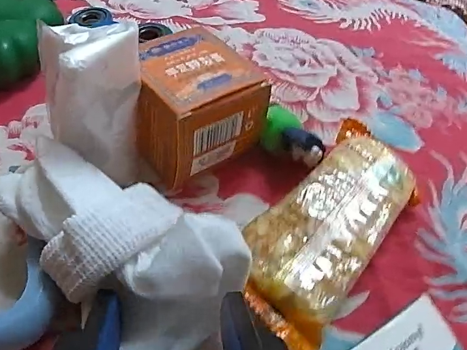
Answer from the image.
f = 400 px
Do you know how wide the box at column 204, row 99 is? approx. 51 mm
Judging from the image, how far is the box at column 204, row 99 from the snack wrapper at column 319, row 237? approx. 64 mm
